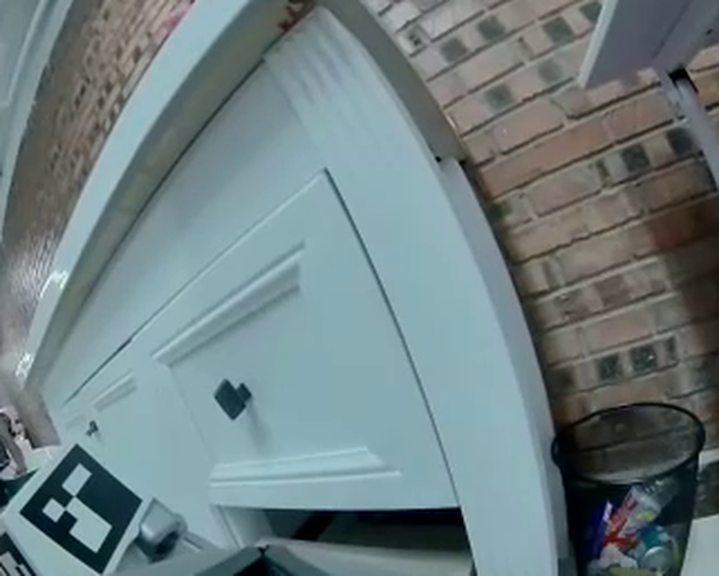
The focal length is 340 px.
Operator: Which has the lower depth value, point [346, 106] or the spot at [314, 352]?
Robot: Point [346, 106].
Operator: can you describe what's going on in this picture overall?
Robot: it's a tilted close-up of white furniture with panelled fronts and dark knobs, standing against a brick wall. a black mesh bin with some trash in it sits off to the right, and there's a black and white square marker at the lower left.
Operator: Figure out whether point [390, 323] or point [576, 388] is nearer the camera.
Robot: Point [390, 323].
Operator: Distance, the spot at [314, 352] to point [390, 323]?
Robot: Roughly 59mm.
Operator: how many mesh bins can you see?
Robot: just one
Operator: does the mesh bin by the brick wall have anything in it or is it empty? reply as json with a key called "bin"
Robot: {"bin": "has trash in it"}
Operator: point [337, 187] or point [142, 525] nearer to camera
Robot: Point [142, 525].
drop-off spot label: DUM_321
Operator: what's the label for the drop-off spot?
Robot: the drop-off spot is labelled DUM_321.
